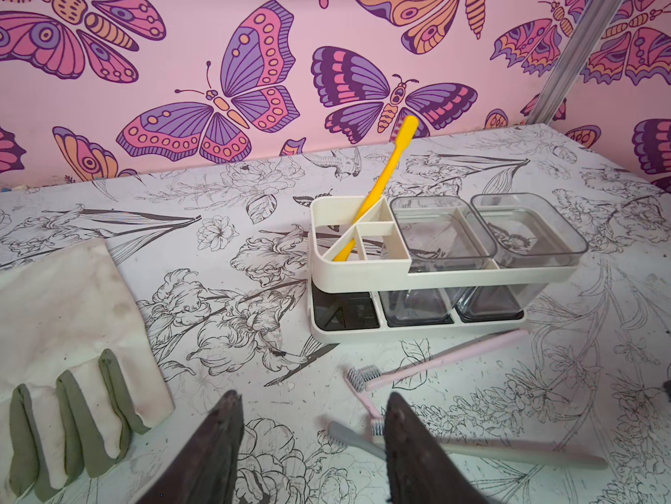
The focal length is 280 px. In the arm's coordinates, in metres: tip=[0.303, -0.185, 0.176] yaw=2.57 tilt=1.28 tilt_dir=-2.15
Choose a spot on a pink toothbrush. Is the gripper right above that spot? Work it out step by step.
Pink toothbrush: at (365, 379)
Going straight down, the gripper lands at: (304, 493)
Offset right in the picture ≈ 0.054 m
Offset up in the picture ≈ 0.079 m
Picture right, in the arm's axes = (cos(yaw), sin(yaw)) = (cos(2.57), sin(2.57)) = (-0.841, 0.541)
Picture up, in the arm's axes = (-sin(yaw), cos(yaw)) = (-0.541, -0.841)
Move = offset right × picture right + offset up × picture up = 0.054 × (-0.841, 0.541) + 0.079 × (-0.541, -0.841) = (-0.088, -0.037) m
Target = tip + move = (0.303, -0.185) + (-0.088, -0.037) = (0.215, -0.222) m
Length of the move = √((-0.088)² + (-0.037)²) = 0.095 m
Lined up (within 0.02 m)? 0.095 ≥ 0.02, so no
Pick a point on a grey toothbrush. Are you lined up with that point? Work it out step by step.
Grey toothbrush: at (340, 431)
Going straight down, the gripper lands at: (304, 493)
Offset right in the picture ≈ 0.028 m
Offset up in the picture ≈ 0.037 m
Picture right, in the arm's axes = (cos(yaw), sin(yaw)) = (cos(2.57), sin(2.57)) = (-0.841, 0.541)
Picture up, in the arm's axes = (-sin(yaw), cos(yaw)) = (-0.541, -0.841)
Move = offset right × picture right + offset up × picture up = 0.028 × (-0.841, 0.541) + 0.037 × (-0.541, -0.841) = (-0.044, -0.016) m
Target = tip + move = (0.303, -0.185) + (-0.044, -0.016) = (0.259, -0.201) m
Length of the move = √((-0.044)² + (-0.016)²) = 0.047 m
Lined up (within 0.02 m)? 0.047 ≥ 0.02, so no
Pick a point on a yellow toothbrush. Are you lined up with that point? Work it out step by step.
Yellow toothbrush: at (407, 132)
Going straight down, the gripper lands at: (304, 493)
Offset right in the picture ≈ 0.079 m
Offset up in the picture ≈ 0.206 m
Picture right, in the arm's axes = (cos(yaw), sin(yaw)) = (cos(2.57), sin(2.57)) = (-0.841, 0.541)
Picture up, in the arm's axes = (-sin(yaw), cos(yaw)) = (-0.541, -0.841)
Move = offset right × picture right + offset up × picture up = 0.079 × (-0.841, 0.541) + 0.206 × (-0.541, -0.841) = (-0.178, -0.131) m
Target = tip + move = (0.303, -0.185) + (-0.178, -0.131) = (0.125, -0.316) m
Length of the move = √((-0.178)² + (-0.131)²) = 0.221 m
Lined up (within 0.02 m)? 0.221 ≥ 0.02, so no
